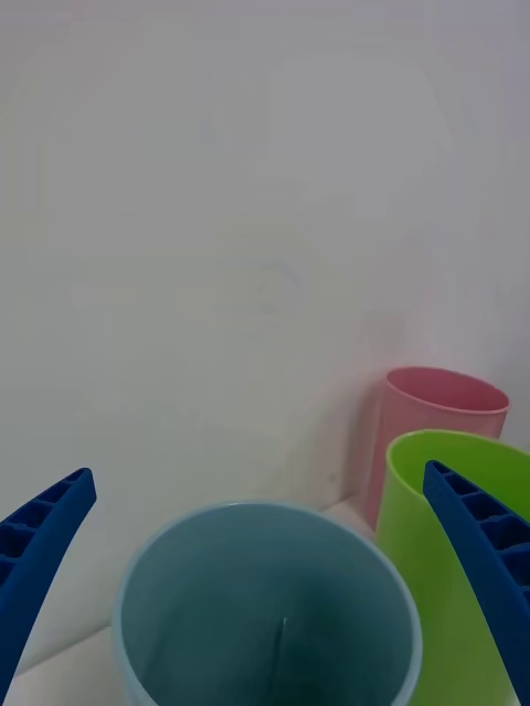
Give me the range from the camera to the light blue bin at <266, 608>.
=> From the lens, the light blue bin at <266, 608> is about 337 millimeters away.
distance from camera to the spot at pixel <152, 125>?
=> The distance from the camera to the spot at pixel <152, 125> is 348 millimeters.
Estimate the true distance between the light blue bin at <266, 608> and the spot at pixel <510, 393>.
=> The estimated distance from the spot at pixel <510, 393> to the light blue bin at <266, 608> is 921 millimeters.
